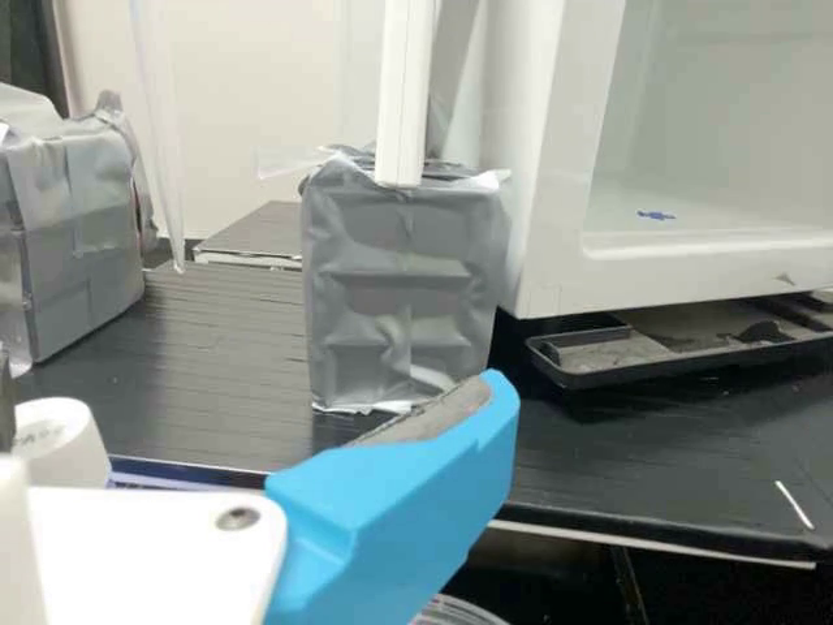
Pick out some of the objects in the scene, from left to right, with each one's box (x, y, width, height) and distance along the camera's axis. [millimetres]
silver taped box: [0, 83, 146, 289], 314 mm
black flat panel: [198, 202, 104, 55], 612 mm
silver taped box: [302, 152, 206, 261], 267 mm
white microwave: [431, 0, 402, 318], 584 mm
black plastic tray: [526, 293, 307, 96], 322 mm

